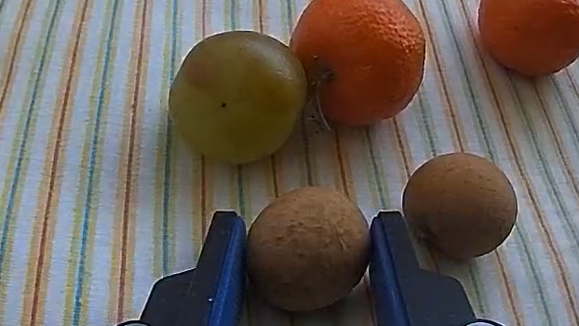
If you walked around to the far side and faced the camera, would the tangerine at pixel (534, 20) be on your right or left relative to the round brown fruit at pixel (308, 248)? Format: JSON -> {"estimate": "left"}
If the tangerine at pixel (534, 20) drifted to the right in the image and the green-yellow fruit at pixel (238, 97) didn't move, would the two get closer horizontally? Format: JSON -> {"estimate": "no"}
